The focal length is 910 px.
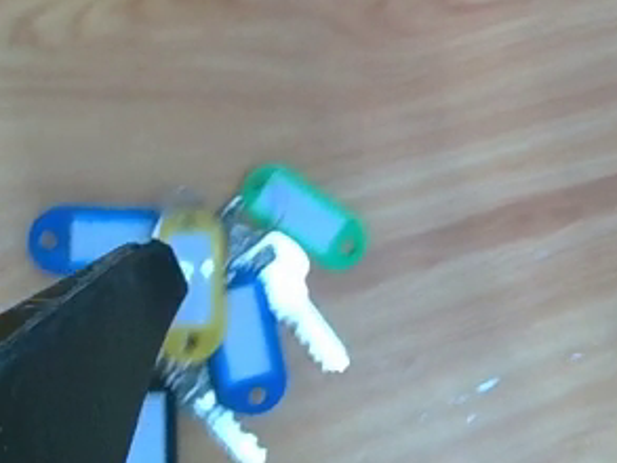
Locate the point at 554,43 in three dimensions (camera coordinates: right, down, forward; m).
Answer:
(0.100, -0.077, 0.358)

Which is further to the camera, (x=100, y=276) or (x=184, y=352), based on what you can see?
(x=184, y=352)

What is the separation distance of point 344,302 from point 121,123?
9.8cm

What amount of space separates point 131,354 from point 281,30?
21.4 cm

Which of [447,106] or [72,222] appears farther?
[447,106]

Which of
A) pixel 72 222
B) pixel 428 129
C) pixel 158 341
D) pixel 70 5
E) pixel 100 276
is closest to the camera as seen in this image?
pixel 100 276

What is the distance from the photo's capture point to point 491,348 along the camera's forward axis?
33.3 cm

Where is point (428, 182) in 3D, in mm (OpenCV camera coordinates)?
(45, -19, 337)

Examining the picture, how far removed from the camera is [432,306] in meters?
0.331

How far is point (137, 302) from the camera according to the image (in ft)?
0.469

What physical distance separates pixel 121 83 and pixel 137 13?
0.086 feet

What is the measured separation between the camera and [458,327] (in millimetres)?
331

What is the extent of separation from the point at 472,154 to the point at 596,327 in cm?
8.2

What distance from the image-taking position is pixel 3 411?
3.97 inches

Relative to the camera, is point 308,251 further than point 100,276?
Yes

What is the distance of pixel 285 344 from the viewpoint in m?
0.318

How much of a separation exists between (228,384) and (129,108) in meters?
0.099

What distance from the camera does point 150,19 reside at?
324mm

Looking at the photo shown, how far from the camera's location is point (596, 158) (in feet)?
1.161

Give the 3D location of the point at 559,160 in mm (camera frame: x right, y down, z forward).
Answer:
(99, -28, 350)

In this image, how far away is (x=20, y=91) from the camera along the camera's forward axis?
0.312 meters

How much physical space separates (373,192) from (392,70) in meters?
0.048

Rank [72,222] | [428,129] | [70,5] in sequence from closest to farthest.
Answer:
1. [72,222]
2. [70,5]
3. [428,129]
